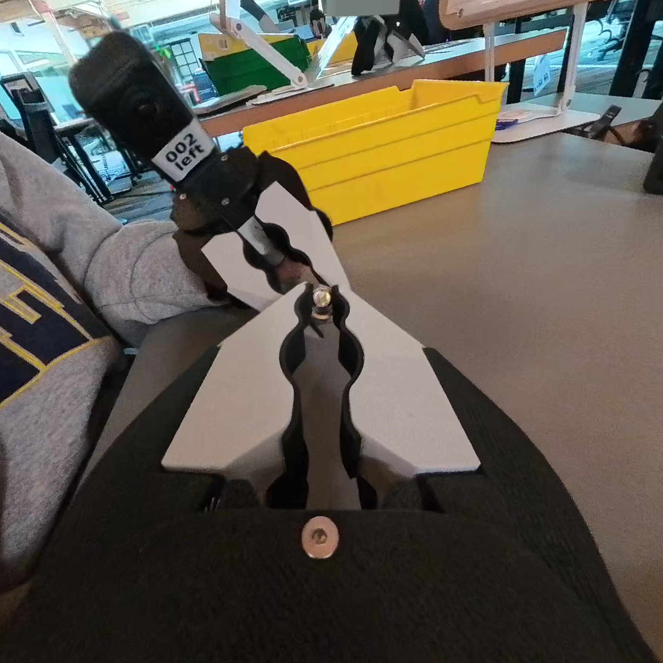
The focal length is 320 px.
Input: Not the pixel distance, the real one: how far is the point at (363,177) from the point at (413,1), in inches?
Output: 34.5 inches
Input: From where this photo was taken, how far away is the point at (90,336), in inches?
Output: 9.9 inches
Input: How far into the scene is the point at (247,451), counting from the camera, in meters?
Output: 0.068 meters
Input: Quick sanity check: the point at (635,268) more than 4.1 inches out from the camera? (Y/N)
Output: Y
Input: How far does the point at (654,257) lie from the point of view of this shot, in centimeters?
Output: 24.5 centimeters
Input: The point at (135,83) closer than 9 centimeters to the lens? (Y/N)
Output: N
